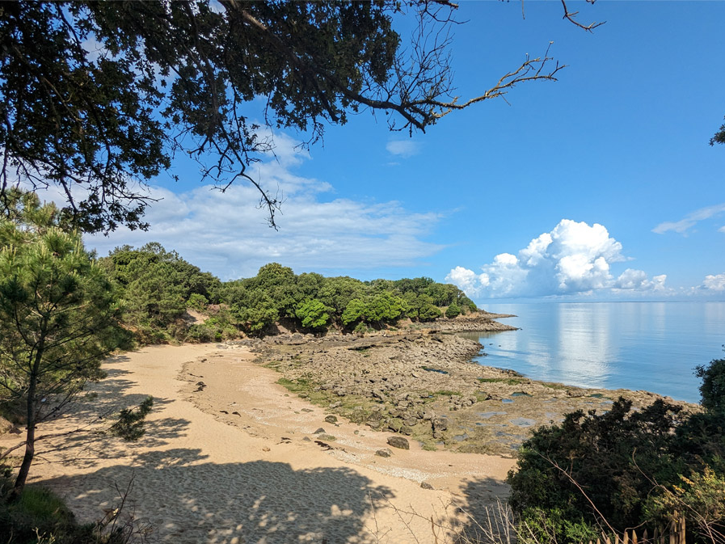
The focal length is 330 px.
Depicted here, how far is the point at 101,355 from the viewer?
6.93 metres

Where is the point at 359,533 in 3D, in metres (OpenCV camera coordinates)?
(-0.04, 5.36, 6.82)

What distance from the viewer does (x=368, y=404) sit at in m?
18.8

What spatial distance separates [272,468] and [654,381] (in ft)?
117

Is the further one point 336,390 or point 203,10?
point 336,390

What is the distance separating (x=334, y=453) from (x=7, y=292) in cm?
972

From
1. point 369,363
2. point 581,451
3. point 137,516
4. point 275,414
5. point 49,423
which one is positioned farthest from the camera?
point 369,363

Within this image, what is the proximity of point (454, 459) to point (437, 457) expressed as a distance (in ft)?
2.04

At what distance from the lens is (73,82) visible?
3.62 metres

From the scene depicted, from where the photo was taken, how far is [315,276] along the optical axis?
56951mm

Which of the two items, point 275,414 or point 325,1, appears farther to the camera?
point 275,414

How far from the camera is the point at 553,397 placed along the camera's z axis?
21037 millimetres

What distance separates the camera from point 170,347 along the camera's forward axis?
110 feet

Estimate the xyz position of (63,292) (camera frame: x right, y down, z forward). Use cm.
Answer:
(-472, 33, 556)

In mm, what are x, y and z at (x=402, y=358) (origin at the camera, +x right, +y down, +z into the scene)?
(4101, 8777, 33501)

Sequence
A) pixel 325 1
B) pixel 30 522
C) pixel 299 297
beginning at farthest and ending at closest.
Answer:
pixel 299 297, pixel 30 522, pixel 325 1

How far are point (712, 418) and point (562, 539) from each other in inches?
143

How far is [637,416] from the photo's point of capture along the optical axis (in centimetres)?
586

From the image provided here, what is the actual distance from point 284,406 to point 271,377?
25.4ft

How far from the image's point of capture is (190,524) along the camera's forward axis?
6.66m

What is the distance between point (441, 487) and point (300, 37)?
35.3 ft

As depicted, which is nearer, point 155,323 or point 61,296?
point 61,296

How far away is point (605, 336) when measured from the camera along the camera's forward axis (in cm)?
6894
